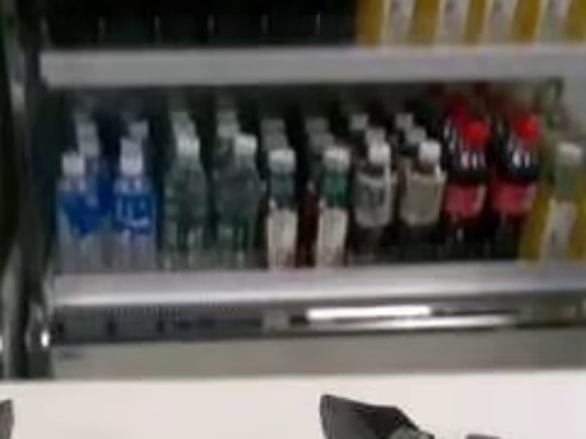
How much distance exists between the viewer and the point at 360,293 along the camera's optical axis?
1200 mm

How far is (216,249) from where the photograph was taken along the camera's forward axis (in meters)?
1.219

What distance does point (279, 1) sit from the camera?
1.123 meters

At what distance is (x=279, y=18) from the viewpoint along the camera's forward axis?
1138mm

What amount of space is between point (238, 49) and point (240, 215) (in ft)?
0.784

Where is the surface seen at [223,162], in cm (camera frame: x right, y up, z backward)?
(-10.3, 8.0, -117.1)

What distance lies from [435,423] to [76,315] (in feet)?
2.924

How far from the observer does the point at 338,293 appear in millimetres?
1195

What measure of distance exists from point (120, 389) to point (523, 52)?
0.952 metres

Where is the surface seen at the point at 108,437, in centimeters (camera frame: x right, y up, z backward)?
(-7.6, -9.0, -32.0)

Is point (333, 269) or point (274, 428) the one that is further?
point (333, 269)

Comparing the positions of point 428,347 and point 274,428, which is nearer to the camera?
point 274,428

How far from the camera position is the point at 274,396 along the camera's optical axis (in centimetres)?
35.5

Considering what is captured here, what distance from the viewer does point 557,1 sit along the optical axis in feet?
3.853

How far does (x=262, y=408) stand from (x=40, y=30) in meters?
0.844

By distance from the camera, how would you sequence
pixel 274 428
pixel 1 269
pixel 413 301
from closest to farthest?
1. pixel 274 428
2. pixel 1 269
3. pixel 413 301

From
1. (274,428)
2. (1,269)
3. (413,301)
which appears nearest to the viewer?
(274,428)

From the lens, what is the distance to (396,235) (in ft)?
4.143

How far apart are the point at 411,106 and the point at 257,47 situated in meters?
0.358

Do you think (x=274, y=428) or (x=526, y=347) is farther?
(x=526, y=347)

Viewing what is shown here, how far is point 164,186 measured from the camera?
3.816ft

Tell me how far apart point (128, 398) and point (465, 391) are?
0.150 meters

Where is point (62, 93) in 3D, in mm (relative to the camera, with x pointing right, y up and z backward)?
(-376, 203, -1300)
